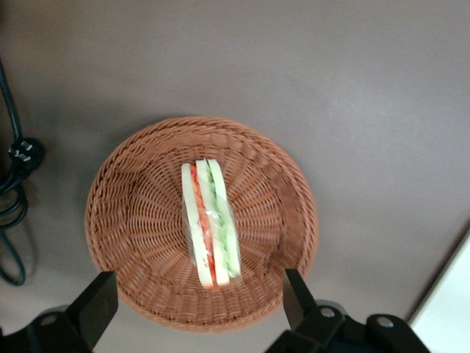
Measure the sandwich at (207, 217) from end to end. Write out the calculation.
Physical size ≈ 14.6 cm
Edge pixels: (195, 162), (223, 285)
Apparent size = √((223 - 195)² + (285 - 162)²) = 126 px
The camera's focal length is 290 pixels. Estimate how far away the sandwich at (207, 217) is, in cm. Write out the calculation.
Depth = focal length × physical size / apparent size = 290 × 14.6 / 126 = 33.6 cm
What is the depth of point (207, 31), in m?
0.350
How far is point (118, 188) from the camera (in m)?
0.367
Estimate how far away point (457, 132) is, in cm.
38.0
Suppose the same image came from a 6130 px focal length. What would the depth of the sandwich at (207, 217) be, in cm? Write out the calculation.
Depth = focal length × physical size / apparent size = 6130 × 14.6 / 126 = 710.3 cm
